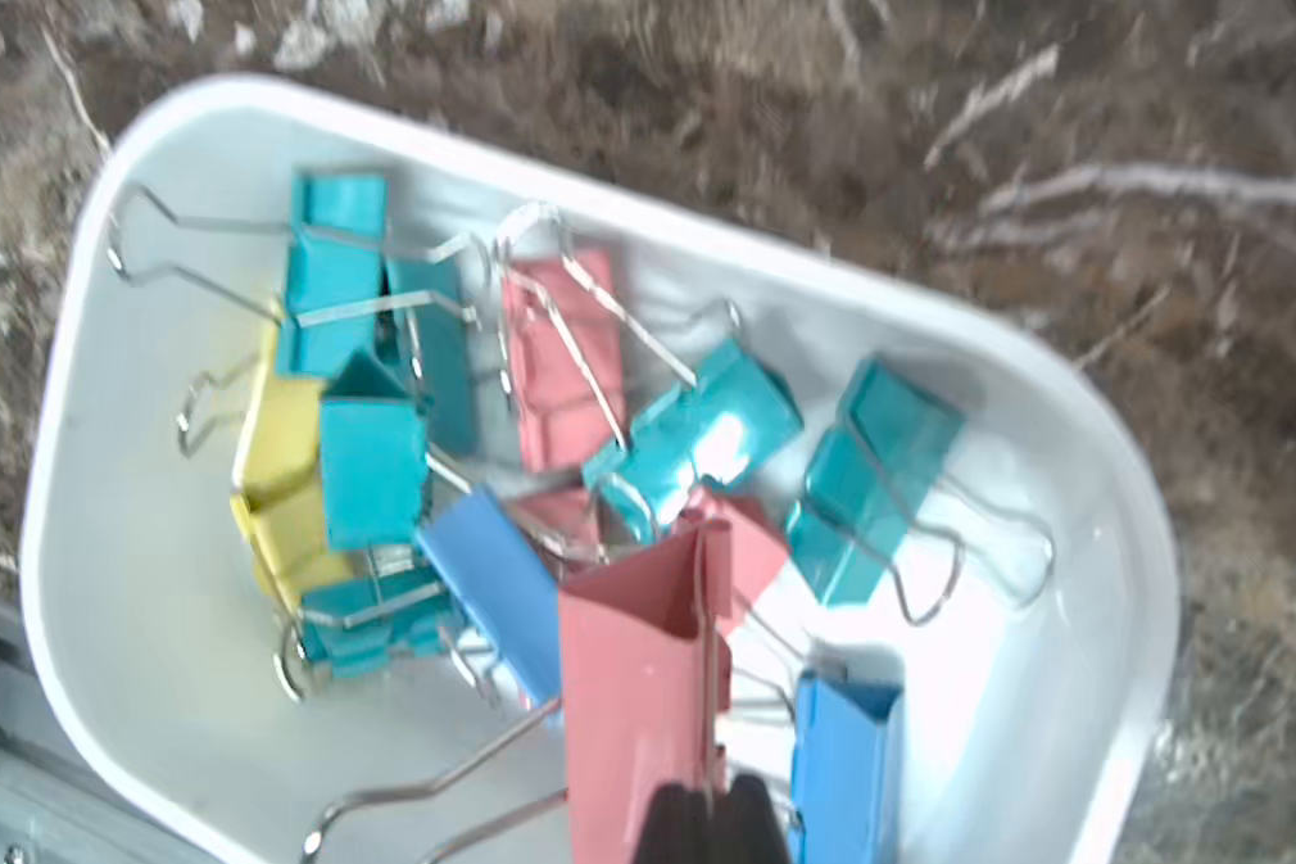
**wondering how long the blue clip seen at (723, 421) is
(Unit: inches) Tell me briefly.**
It's 2.0 inches long.

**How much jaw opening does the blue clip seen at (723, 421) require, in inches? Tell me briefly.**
About 1.1 inches across.

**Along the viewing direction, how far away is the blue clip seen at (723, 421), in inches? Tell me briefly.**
It's 8.1 inches away.

